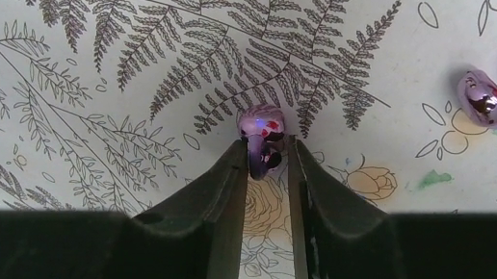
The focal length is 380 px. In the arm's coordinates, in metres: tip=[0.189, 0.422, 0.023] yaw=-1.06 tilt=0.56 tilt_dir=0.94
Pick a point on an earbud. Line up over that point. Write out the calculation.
Earbud: at (261, 122)
Going straight down, the gripper lands at: (267, 149)
Offset right in the picture ~ -0.002 m
Offset up in the picture ~ 0.013 m
Picture right, in the arm's axes = (cos(yaw), sin(yaw)) = (cos(-1.06), sin(-1.06)) = (0.489, -0.872)
Picture up, in the arm's axes = (-sin(yaw), cos(yaw)) = (0.872, 0.489)
Move = offset right * picture right + offset up * picture up = -0.002 * (0.489, -0.872) + 0.013 * (0.872, 0.489) = (0.010, 0.008) m
Goal = tip + move = (0.189, 0.422) + (0.010, 0.008) = (0.199, 0.430) m
Distance to move = sqrt(0.010**2 + 0.008**2) = 0.013 m
Lined up before the move (within 0.02 m)? 0.013 < 0.02, so yes
